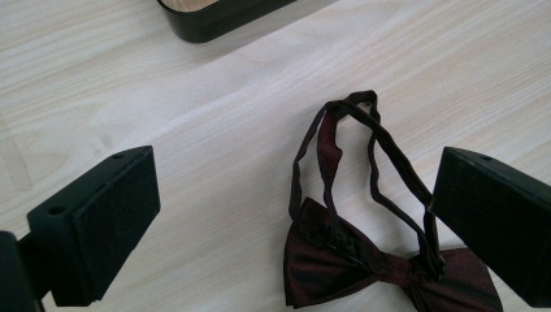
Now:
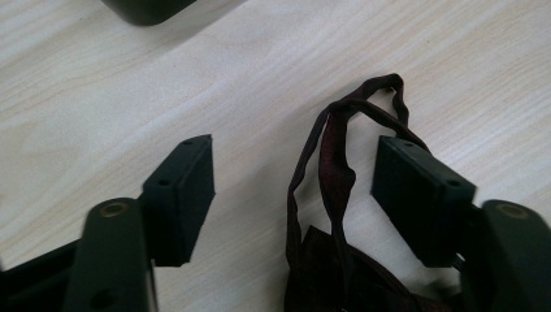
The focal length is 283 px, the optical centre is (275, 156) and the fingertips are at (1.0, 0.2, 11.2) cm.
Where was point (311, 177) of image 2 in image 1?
[309, 160]
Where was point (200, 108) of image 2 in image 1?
[230, 104]
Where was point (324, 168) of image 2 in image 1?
[321, 145]
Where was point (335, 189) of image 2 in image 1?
[328, 160]
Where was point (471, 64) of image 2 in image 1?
[425, 91]
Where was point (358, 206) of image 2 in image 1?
[342, 186]
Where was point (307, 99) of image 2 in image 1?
[309, 104]
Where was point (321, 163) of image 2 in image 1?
[319, 141]
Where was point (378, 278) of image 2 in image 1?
[356, 236]
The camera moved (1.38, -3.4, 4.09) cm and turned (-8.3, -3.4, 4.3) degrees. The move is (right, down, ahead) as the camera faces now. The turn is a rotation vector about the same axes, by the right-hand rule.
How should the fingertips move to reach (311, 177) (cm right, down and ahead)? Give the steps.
Match in image 1: (309, 160)
Lens distortion: small
Without the rotation = (309, 160) rotated by (8.3, 3.4, -4.3) degrees = (325, 115)
Parallax in y = 115 - 177 = -62 px
Pixels from centre = 115 - 156 = -41 px
Depth = (focal length * move down - pixels from centre * move ahead) / parallax = (283 * (-3.4) - (-41) * 4.09) / (-62) = (-962.2 - (-167.69)) / (-62) = -794.51 / (-62) = 12.8 cm
Right of the camera = (x - centre x) * depth / focal length = (311 - 275) * 12.8 / 283 = 1.6 cm
Down from the camera = (y - centre y) * depth / focal length = (177 - 156) * 12.8 / 283 = 0.9 cm
Offset = (right, down, depth) - fingertips = (1.6, 0.9, 12.8) - (1.0, 0.2, 11.2) = (0.6, 0.7, 1.6) cm
Between the fingers? maybe
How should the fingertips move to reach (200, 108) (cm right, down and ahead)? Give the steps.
Match in image 1: (230, 104)
Lens distortion: small
Without the rotation = (230, 104) rotated by (8.3, 3.4, -4.3) degrees = (240, 64)
Parallax in y = 64 - 108 = -44 px
Pixels from centre = 64 - 156 = -92 px
Depth = (focal length * move down - pixels from centre * move ahead) / parallax = (283 * (-3.4) - (-92) * 4.09) / (-44) = (-962.2 - (-376.28)) / (-44) = -585.92 / (-44) = 13.3 cm
Right of the camera = (x - centre x) * depth / focal length = (200 - 275) * 13.3 / 283 = -3.5 cm
Down from the camera = (y - centre y) * depth / focal length = (108 - 156) * 13.3 / 283 = -2.3 cm
Offset = (right, down, depth) - fingertips = (-3.5, -2.3, 13.3) - (1.0, 0.2, 11.2) = (-4.5, -2.5, 2.1) cm
Between the fingers? no
